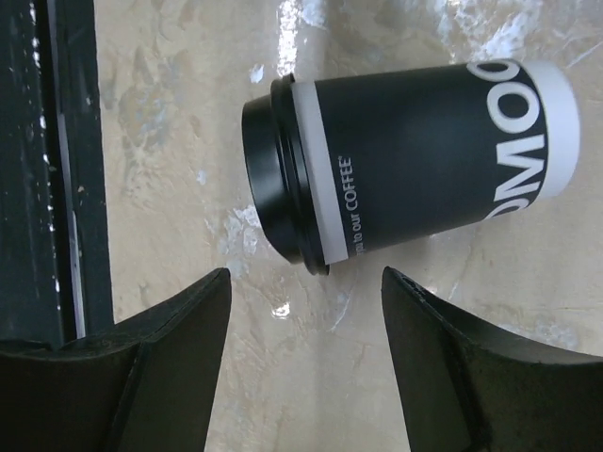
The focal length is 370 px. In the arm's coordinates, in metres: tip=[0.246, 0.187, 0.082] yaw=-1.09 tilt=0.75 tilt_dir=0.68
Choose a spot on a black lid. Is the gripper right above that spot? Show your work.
Black lid: pixel (277, 173)
Where the gripper would land: (309, 271)
Offset right in the picture ≈ -0.009 m
Offset up in the picture ≈ 0.041 m
Picture right, in the arm's axes = (cos(yaw), sin(yaw)) = (cos(-1.09), sin(-1.09)) = (0.462, -0.887)
Picture up, in the arm's axes = (-sin(yaw), cos(yaw)) = (0.887, 0.462)
Move = offset right × picture right + offset up × picture up = -0.009 × (0.462, -0.887) + 0.041 × (0.887, 0.462) = (0.032, 0.027) m
New position = tip + move = (0.246, 0.187) + (0.032, 0.027) = (0.278, 0.214) m
Distance to move = √(0.032² + 0.027²) = 0.042 m
Lined up (within 0.02 m)? 0.042 ≥ 0.02, so no
